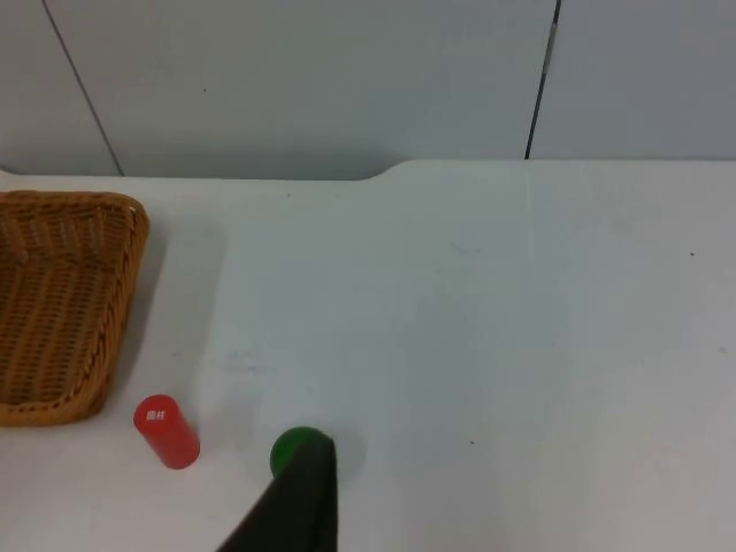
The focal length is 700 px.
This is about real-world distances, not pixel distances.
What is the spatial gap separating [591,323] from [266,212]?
306 millimetres

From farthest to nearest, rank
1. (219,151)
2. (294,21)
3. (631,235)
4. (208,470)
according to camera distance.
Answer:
(219,151) → (631,235) → (294,21) → (208,470)

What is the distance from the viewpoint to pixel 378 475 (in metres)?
0.496

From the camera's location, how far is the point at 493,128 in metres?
0.644

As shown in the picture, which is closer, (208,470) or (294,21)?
(208,470)

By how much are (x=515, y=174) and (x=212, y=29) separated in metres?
0.301

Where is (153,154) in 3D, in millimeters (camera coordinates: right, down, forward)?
(-212, -141, 700)

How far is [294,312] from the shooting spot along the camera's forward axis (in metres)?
0.585

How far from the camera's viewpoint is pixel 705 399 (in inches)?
20.43

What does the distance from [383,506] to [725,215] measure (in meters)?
0.400

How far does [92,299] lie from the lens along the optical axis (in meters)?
0.592

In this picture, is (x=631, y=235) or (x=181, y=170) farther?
(x=181, y=170)

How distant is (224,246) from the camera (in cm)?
63.3

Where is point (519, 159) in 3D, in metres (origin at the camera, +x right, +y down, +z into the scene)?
(0.147, -0.132, 0.677)

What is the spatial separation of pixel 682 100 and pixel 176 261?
459mm

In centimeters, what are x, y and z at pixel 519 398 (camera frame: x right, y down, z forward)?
(11.4, 7.7, 52.6)

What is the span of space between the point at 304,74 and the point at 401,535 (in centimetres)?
38.5

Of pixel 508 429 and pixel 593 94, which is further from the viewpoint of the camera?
pixel 593 94

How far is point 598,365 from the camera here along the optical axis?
540mm

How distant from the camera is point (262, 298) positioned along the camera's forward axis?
59.5 centimetres

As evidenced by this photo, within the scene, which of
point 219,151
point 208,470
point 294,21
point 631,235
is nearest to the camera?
point 208,470

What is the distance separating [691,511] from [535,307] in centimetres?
18.7

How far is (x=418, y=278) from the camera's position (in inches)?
23.59
